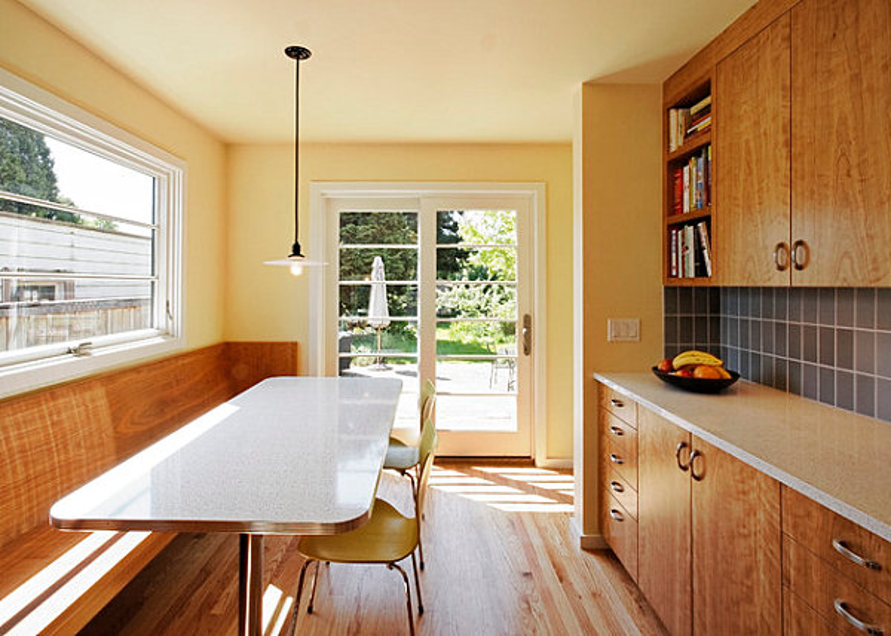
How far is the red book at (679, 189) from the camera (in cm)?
255.7
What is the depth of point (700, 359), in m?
2.191
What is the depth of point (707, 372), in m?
2.075
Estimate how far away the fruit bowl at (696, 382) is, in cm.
206.4
